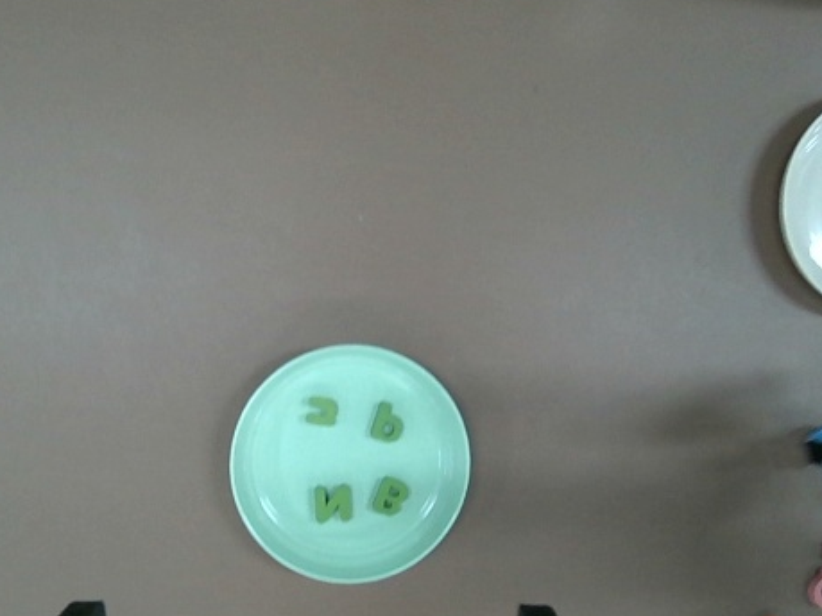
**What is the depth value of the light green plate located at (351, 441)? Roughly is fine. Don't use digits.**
Five hundred ninety-seven millimetres

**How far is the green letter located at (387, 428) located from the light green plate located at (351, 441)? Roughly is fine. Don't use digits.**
Thirty-three millimetres

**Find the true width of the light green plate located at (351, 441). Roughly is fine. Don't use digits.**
One hundred ninety-nine millimetres

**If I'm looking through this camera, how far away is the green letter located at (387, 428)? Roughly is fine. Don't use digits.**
Five hundred ninety-five millimetres

